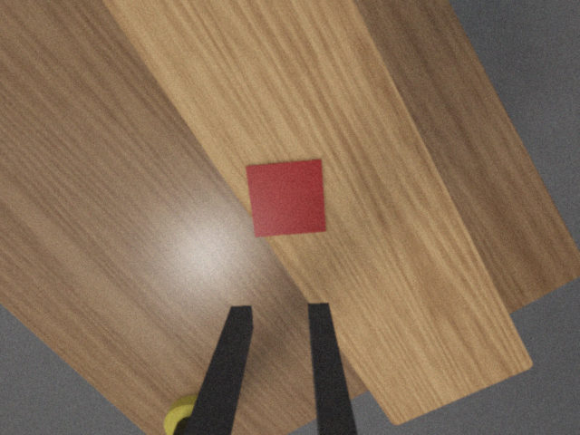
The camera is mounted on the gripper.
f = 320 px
Looking through the camera, the tile at (286, 198) is about 40 centimetres away.
From the lens, pixel (187, 378) is about 49 centimetres away.
The distance from the tile at (286, 198) to pixel (87, 120) is 25 centimetres.
Checking pixel (87, 120) against pixel (62, 337), the farther from the camera turns out to be pixel (62, 337).
Pixel (428, 215) is at a depth of 41 centimetres.
Seen from the camera, pixel (269, 266) lies at a depth of 43 centimetres.
A straight line from pixel (428, 215) to pixel (373, 326) would be 17 centimetres long.
